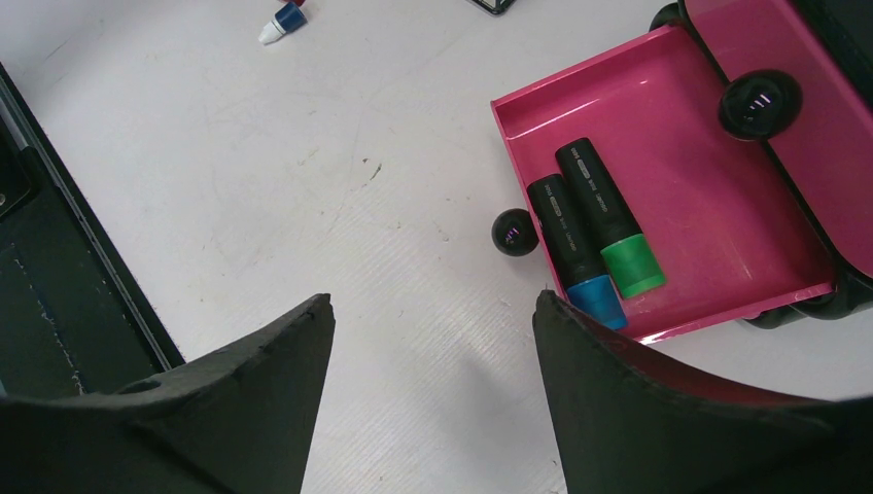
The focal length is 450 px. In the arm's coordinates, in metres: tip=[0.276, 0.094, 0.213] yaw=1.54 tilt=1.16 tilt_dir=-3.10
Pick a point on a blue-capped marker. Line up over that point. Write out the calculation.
Blue-capped marker: at (289, 20)
Where the gripper would land: (484, 344)
Offset right in the image ~ -0.180 m
Offset up in the image ~ 0.317 m
Image right, in the arm's axes = (cos(yaw), sin(yaw)) = (cos(1.54), sin(1.54)) = (0.031, 1.000)
Image up, in the arm's axes = (-sin(yaw), cos(yaw)) = (-1.000, 0.031)
Move = offset right * image right + offset up * image up = -0.180 * (0.031, 1.000) + 0.317 * (-1.000, 0.031) = (-0.323, -0.170) m
New position = tip + move = (0.276, 0.094) + (-0.323, -0.170) = (-0.047, -0.076) m
Length of the move = sqrt((-0.323)**2 + (-0.170)**2) = 0.365 m
Lined up to begin with (within 0.02 m)? 0.365 >= 0.02, so no
